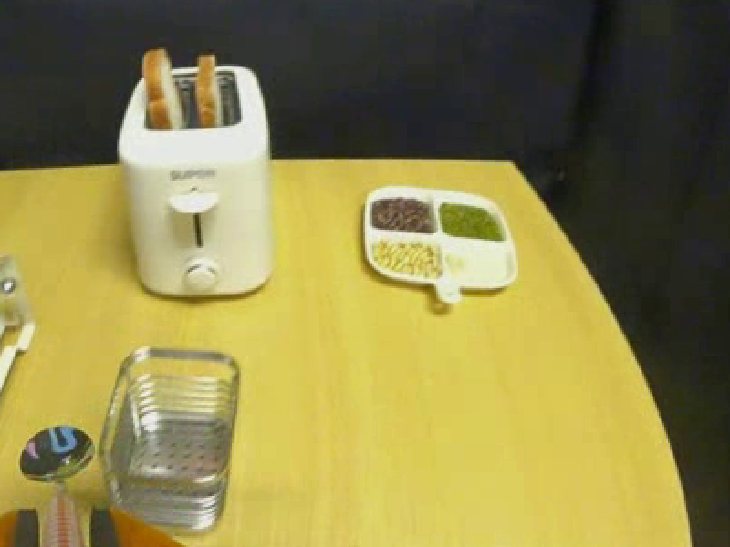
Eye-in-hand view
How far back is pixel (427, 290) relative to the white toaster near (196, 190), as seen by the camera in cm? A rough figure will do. 13cm
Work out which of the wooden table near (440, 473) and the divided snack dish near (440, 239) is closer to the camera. the wooden table
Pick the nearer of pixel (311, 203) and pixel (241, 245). pixel (241, 245)
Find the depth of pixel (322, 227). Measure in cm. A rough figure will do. 65cm
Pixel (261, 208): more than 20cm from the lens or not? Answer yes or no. yes
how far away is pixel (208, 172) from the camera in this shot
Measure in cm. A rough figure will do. 46cm
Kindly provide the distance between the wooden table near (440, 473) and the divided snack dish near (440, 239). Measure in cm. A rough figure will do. 28cm
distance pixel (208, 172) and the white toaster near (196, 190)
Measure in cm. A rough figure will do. 2cm
